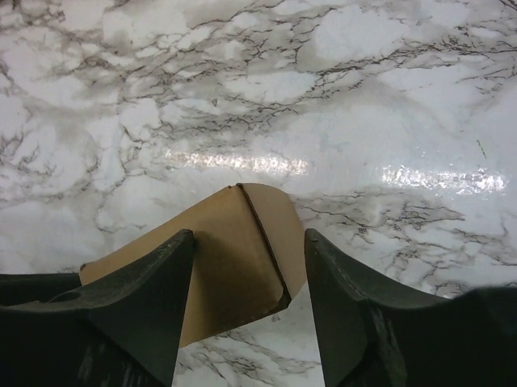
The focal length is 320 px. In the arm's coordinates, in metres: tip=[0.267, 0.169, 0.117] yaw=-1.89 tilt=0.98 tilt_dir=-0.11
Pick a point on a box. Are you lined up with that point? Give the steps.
Box: pixel (248, 272)
Spot straight below the gripper: (247, 237)
Offset right in the image ~ 0.003 m
Offset up in the image ~ -0.015 m
Image right, in the arm's axes = (cos(yaw), sin(yaw)) = (cos(-1.89), sin(-1.89)) = (-0.314, -0.949)
Image up, in the arm's axes = (-sin(yaw), cos(yaw)) = (0.949, -0.314)
Move = offset right * image right + offset up * image up = 0.003 * (-0.314, -0.949) + (-0.015) * (0.949, -0.314) = (-0.015, 0.002) m
New position = tip + move = (0.267, 0.169) + (-0.015, 0.002) = (0.252, 0.171) m
Length of the move = sqrt((-0.015)**2 + 0.002**2) = 0.015 m
Lined up (within 0.02 m)? 0.015 < 0.02, so yes
